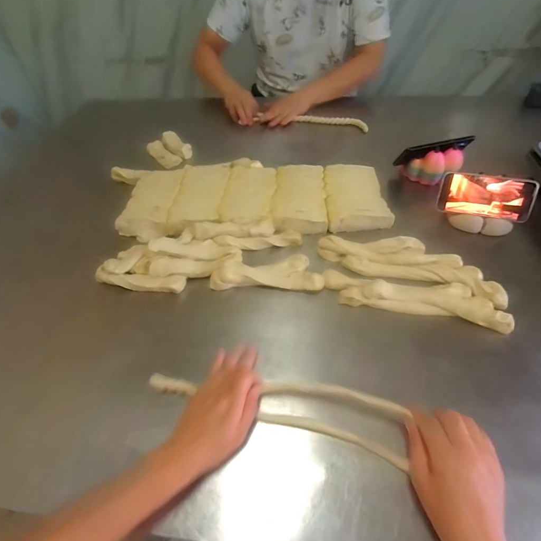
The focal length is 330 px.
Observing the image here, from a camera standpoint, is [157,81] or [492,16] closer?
[492,16]

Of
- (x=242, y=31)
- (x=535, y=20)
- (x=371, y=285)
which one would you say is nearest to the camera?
(x=371, y=285)

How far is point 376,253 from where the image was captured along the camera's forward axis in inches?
22.80

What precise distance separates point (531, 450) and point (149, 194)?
0.729m

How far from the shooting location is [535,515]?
1.163ft

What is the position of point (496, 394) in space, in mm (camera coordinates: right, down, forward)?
(293, 161, 438)

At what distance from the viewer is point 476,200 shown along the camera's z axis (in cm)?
63.2

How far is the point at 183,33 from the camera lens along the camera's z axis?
4.768ft

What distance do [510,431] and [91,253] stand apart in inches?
41.99

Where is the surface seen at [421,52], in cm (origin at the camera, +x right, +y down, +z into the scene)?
(64.6, -93.5, 142.9)

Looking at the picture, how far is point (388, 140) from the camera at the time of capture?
120.6 centimetres

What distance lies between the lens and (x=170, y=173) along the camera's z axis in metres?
0.745

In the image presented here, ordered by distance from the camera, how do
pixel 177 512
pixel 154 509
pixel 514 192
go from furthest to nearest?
1. pixel 514 192
2. pixel 177 512
3. pixel 154 509

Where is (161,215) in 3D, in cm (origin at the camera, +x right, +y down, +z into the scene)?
(-21.9, -11.0, 65.9)

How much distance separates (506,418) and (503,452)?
4.2 centimetres

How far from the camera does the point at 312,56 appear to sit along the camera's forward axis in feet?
3.597

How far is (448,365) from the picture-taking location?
46.5 centimetres

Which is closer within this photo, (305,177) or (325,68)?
(305,177)

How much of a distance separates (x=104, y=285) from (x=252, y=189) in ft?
1.116

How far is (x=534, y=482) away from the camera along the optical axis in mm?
372

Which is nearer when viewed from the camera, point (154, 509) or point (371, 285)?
point (154, 509)

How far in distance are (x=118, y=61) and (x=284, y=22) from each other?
0.919 metres

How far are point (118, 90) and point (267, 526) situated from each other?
1.886m
